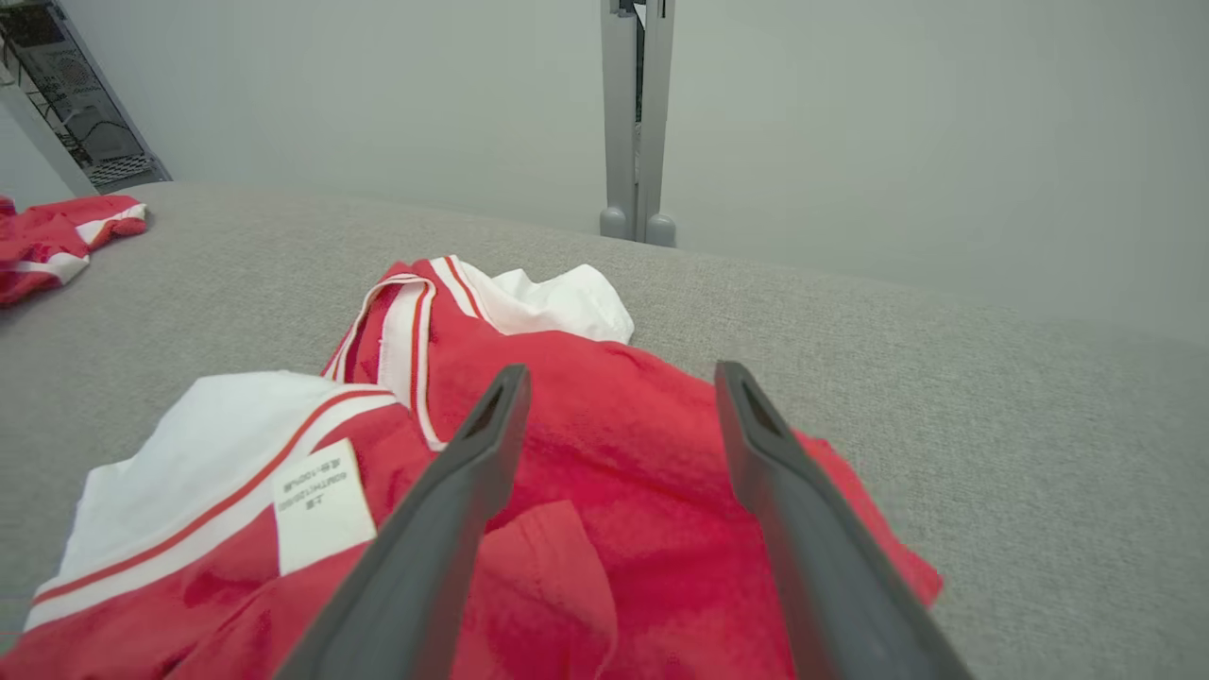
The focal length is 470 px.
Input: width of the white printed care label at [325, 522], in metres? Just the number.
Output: 0.027
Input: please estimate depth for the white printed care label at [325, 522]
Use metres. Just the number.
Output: 0.132
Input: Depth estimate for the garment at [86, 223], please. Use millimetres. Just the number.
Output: 367
